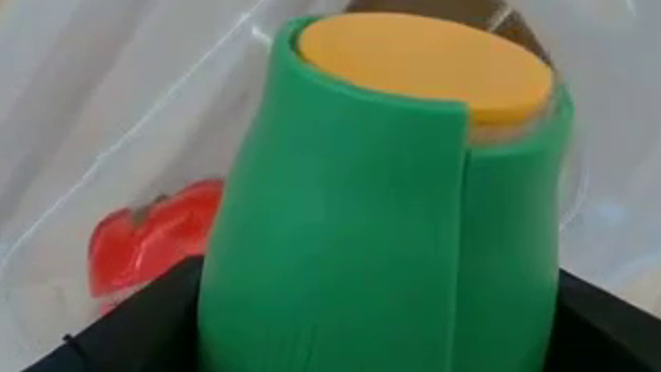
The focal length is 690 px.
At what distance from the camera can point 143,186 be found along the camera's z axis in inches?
8.68

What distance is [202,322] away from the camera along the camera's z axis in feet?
0.275

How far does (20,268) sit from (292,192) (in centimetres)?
18.1

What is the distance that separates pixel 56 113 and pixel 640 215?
0.189 meters

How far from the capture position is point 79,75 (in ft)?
0.734

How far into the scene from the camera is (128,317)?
7.9 centimetres

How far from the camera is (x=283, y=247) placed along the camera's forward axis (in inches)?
2.82

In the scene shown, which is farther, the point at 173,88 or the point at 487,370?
the point at 173,88

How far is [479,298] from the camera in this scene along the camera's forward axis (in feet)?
0.232

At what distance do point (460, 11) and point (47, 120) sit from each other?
13.8 cm

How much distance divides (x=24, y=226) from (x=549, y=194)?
0.194 m

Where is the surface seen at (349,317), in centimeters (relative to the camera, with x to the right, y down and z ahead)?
(0.2, 1.3, 7.0)

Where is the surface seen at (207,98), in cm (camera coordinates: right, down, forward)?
(-4.1, -2.8, 22.1)

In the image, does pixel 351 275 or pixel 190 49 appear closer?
pixel 351 275

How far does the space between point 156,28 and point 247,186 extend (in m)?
0.165

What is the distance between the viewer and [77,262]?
8.64 inches

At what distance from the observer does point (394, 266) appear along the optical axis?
68 millimetres

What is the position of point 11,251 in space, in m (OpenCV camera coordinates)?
(-0.105, 0.022, 0.221)

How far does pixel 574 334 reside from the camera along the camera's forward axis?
0.083m

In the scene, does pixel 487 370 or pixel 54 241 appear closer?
pixel 487 370

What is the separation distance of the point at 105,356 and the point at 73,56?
7.03 inches
